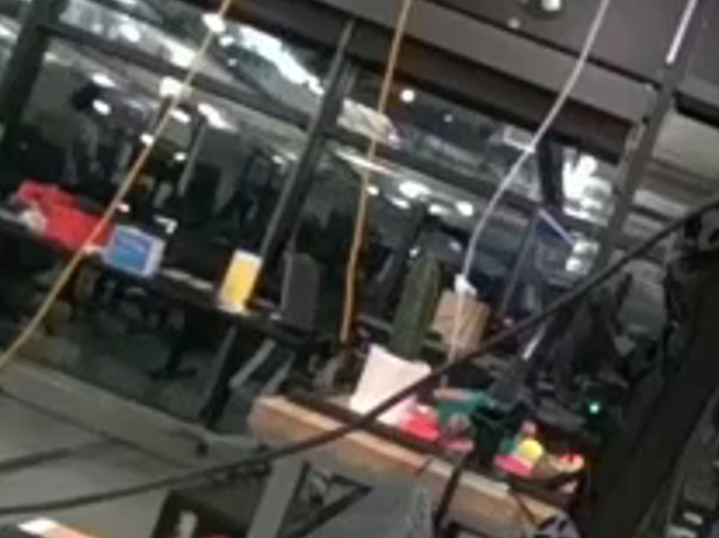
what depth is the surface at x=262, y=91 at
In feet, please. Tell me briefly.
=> Close to 15.9 ft.
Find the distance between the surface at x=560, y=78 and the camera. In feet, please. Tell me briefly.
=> Looks like 15.1 ft.
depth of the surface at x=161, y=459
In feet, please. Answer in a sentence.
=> I'd say 14.9 ft.
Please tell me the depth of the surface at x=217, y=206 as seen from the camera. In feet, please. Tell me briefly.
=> Somewhere near 15.8 ft.
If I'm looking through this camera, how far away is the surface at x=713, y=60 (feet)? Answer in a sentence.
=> The depth is 14.7 ft.
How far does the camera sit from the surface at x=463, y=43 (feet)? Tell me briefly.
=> Roughly 15.5 ft.
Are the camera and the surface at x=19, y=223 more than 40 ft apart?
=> no
